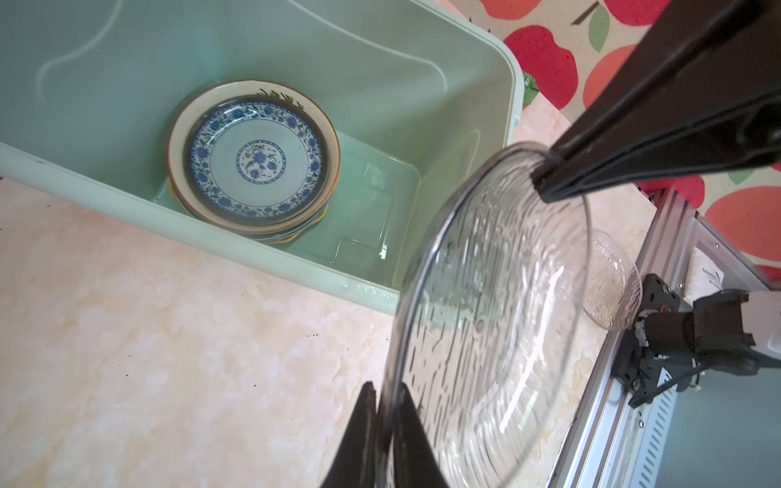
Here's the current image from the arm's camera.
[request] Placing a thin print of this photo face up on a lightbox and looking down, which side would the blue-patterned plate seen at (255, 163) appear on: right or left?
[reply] Left.
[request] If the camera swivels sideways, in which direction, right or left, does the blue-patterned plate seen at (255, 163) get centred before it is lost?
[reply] Left.
